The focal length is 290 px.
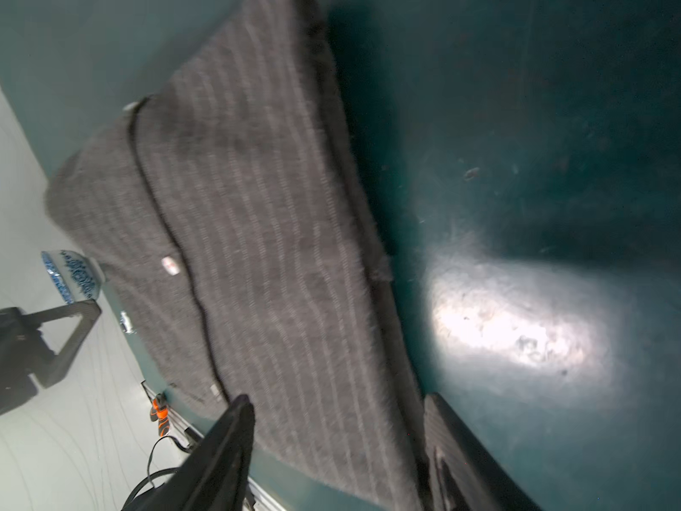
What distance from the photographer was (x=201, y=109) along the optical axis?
0.428ft

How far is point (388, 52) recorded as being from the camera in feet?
0.362

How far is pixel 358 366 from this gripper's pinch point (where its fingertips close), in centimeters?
5.4

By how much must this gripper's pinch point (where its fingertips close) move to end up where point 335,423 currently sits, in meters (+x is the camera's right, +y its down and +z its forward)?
(0.002, 0.043, 0.074)

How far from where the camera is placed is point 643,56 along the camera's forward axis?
7.8 cm

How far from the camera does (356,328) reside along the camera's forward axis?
140 mm

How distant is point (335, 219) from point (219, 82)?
0.249 ft

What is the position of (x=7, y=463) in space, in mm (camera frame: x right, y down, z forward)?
(-641, 374, 527)

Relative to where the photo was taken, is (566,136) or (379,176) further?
(379,176)

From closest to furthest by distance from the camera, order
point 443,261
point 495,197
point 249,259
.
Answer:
1. point 495,197
2. point 443,261
3. point 249,259

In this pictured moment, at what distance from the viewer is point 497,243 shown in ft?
0.376

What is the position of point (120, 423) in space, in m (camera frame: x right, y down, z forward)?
(-0.532, 0.378, 0.673)

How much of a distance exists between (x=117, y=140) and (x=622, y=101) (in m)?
0.224

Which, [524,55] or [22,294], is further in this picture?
[22,294]

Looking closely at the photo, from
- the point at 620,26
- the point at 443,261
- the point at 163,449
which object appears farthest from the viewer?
the point at 163,449

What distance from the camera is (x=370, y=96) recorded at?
120mm

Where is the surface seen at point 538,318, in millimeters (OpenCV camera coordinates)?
(77, 23, 116)

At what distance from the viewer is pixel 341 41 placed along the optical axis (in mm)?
117

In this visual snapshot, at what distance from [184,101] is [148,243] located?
0.102 meters

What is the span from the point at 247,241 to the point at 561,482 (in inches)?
7.12

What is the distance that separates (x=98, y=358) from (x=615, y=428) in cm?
83.6

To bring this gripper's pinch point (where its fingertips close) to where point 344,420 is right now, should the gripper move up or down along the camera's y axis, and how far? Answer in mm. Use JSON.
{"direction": "down", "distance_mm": 39}

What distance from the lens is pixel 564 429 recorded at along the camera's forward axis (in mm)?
128

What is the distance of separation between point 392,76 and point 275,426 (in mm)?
214

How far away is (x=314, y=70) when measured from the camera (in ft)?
0.359

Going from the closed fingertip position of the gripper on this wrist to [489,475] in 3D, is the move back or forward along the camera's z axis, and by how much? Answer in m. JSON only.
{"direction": "back", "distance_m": 0.031}

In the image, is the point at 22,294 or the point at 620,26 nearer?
the point at 620,26
